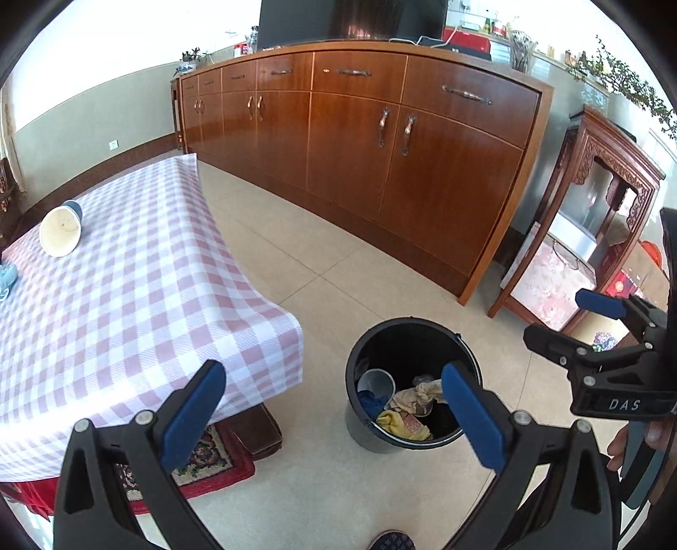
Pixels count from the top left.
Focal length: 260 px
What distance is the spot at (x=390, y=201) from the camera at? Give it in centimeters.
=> approximately 84.1 cm
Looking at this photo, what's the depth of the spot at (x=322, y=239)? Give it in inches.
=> approximately 40.6 in
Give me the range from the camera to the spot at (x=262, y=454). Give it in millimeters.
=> approximately 402 mm
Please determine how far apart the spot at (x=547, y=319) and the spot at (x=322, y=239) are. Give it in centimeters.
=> approximately 92.1 cm
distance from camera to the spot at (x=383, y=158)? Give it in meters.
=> approximately 0.761 m
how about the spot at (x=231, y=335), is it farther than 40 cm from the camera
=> no
